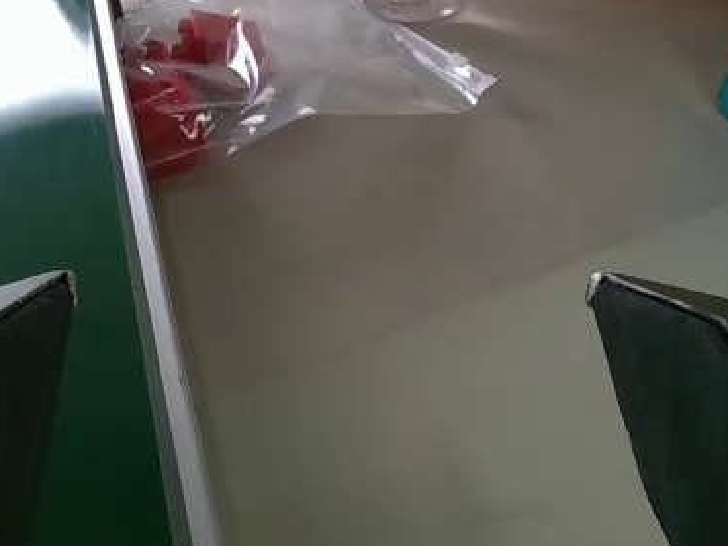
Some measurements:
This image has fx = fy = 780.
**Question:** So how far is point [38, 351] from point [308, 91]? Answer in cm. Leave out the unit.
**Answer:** 31.3

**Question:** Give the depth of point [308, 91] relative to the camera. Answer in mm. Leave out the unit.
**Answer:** 380

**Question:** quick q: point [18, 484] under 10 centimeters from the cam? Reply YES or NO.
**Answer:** YES

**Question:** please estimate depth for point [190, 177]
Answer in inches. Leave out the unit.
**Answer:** 14.0

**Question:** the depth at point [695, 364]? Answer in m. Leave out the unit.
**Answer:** 0.084

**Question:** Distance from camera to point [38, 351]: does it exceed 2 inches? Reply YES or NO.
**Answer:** YES

